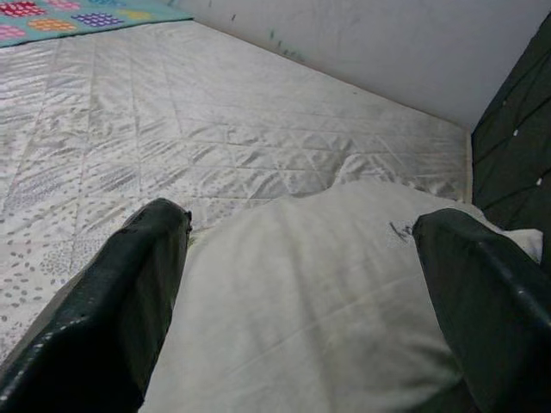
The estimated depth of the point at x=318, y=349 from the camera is 29.4 cm.
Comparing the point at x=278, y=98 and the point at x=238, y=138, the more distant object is the point at x=278, y=98.
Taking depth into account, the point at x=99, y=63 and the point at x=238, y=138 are 49.1 cm apart.
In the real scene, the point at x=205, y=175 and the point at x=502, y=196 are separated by 59.8 cm, point to point.
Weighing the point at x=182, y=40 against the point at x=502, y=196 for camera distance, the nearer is the point at x=502, y=196.
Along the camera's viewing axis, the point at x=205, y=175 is 70.8 cm out.
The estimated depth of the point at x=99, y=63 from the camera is 98.9 cm.
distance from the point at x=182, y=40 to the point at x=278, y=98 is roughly 50.2 cm
